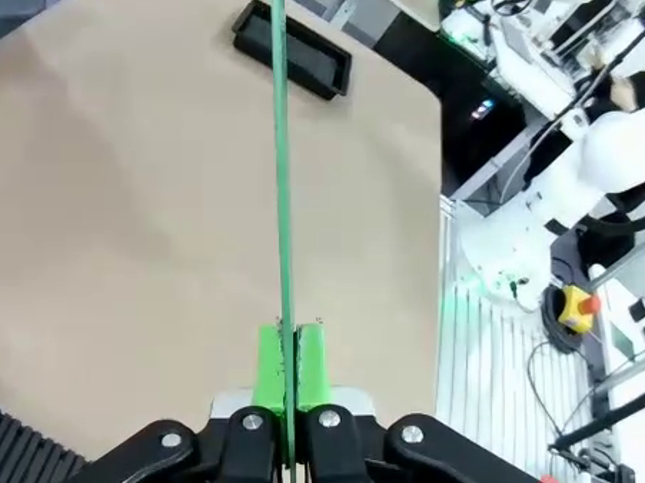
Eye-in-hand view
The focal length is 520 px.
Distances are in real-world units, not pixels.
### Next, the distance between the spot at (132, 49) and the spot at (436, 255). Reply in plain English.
As the crow flies, the spot at (132, 49) to the spot at (436, 255) is 18.3 in.

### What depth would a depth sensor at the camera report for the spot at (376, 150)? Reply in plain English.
Measured from the camera, the spot at (376, 150) is 28.8 in away.

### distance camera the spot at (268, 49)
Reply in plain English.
The spot at (268, 49) lies at roughly 27.1 in from the camera.

